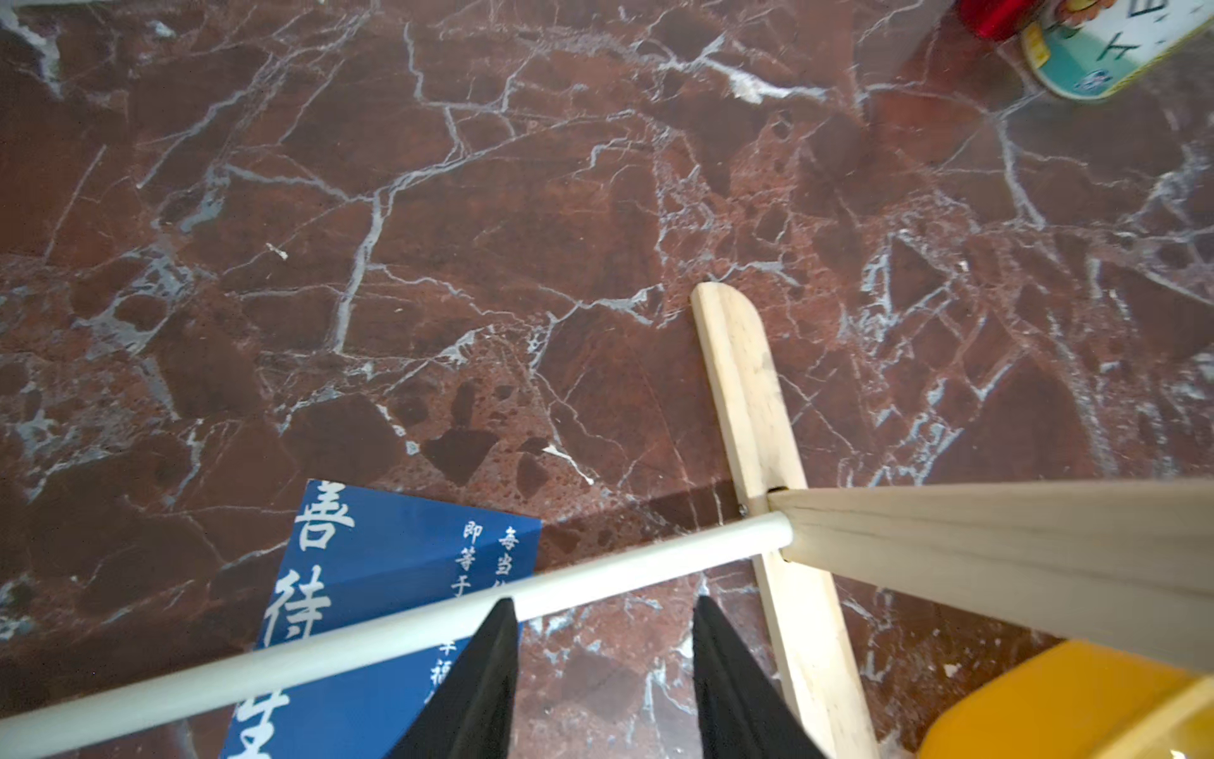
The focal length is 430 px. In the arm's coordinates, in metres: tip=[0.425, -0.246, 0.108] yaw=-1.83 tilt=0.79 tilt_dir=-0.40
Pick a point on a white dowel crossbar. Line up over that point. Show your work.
White dowel crossbar: at (394, 631)
Going straight down, the gripper lands at: (577, 579)
Offset right in the picture ≈ -0.065 m
Offset up in the picture ≈ -0.015 m
Picture right, in the arm's axes = (cos(yaw), sin(yaw)) = (cos(-1.83), sin(-1.83)) = (-0.256, -0.967)
Picture up, in the arm's axes = (-sin(yaw), cos(yaw)) = (0.967, -0.256)
Move = offset right * picture right + offset up * picture up = -0.065 * (-0.256, -0.967) + (-0.015) * (0.967, -0.256) = (0.002, 0.067) m
Goal = tip + move = (0.425, -0.246) + (0.002, 0.067) = (0.427, -0.179) m
Distance to move = sqrt(0.002^2 + 0.067^2) = 0.067 m
Lined up before the move (within 0.02 m)? 0.067 >= 0.02, so no
